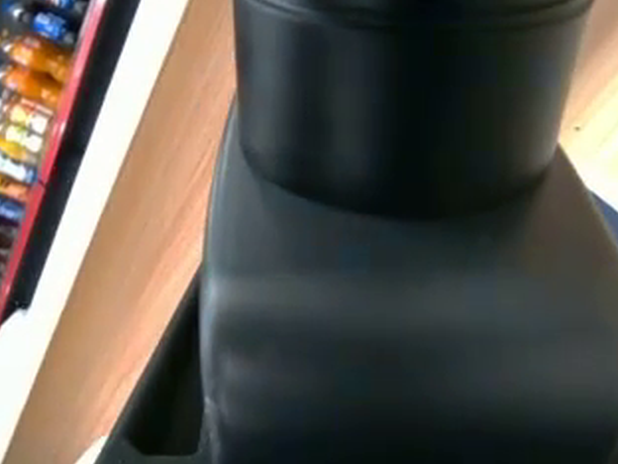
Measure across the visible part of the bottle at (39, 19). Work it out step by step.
Physical span ≈ 21.8 cm
Endpoints: (5, 2), (76, 38)
Span in pixels = √((76 − 5)² + (38 − 2)²) = 80 px
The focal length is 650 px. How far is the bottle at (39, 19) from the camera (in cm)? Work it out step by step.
Distance from the camera = focal length × physical span ÷ span in pixels = 650 × 21.8 ÷ 80 = 177.1 cm
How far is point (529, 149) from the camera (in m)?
0.06
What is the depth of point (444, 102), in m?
0.06
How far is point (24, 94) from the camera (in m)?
1.80
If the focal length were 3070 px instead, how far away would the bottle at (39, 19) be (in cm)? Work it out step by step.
Distance from the camera = focal length × physical span ÷ span in pixels = 3070 × 21.8 ÷ 80 = 836.6 cm
